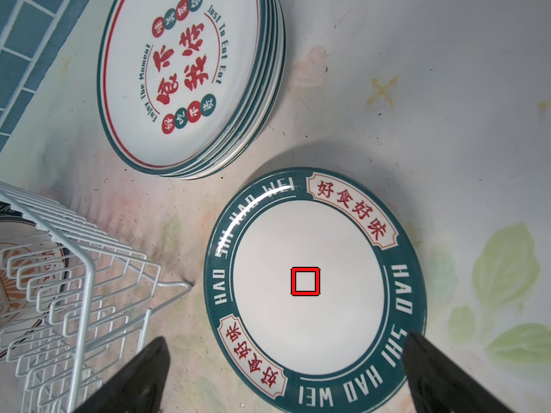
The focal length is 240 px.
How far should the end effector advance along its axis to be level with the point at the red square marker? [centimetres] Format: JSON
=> {"estimate_cm": 9.3}
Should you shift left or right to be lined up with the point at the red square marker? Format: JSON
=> {"estimate": "right"}
